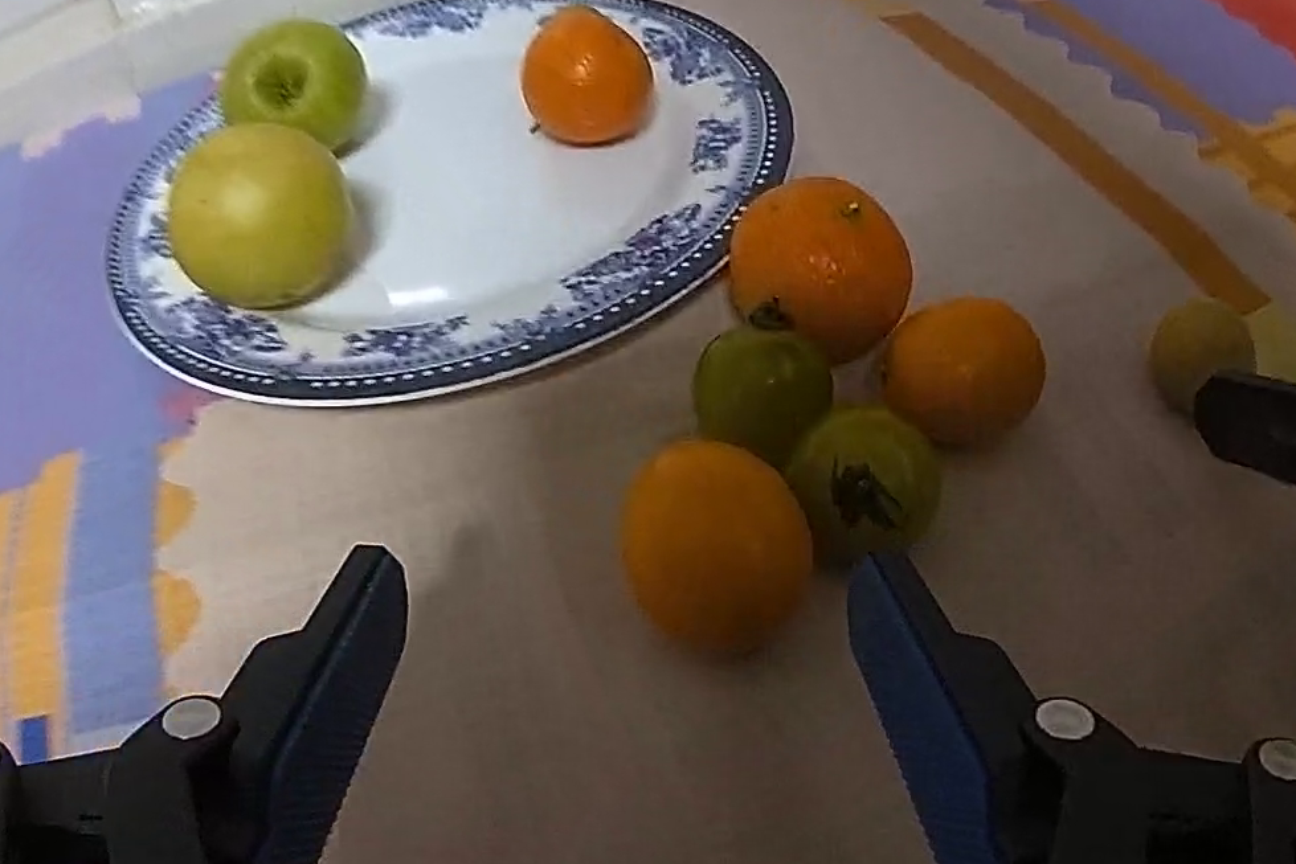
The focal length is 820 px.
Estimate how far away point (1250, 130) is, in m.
0.25
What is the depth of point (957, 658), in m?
0.08
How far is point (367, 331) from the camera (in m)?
0.19
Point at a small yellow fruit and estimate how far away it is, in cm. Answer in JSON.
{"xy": [1205, 338], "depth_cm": 15.5}
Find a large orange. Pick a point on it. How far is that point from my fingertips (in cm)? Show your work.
Where the fingertips would meet: pixel (624, 561), depth ~ 13.1 cm
Large orange: pixel (587, 81), depth ~ 22.8 cm
Forward = object depth - fingertip depth = 22.8 - 13.1 = 9.7 cm
Right of the fingertips ~ -1.1 cm
Down from the fingertips ~ -11.3 cm
Straight-line distance = sqrt(forward**2 + right**2 + down**2) = sqrt(9.7**2 + (-1.1)**2 + (-11.3)**2) = 14.9 cm
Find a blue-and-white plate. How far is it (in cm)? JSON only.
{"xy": [506, 248], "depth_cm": 21.7}
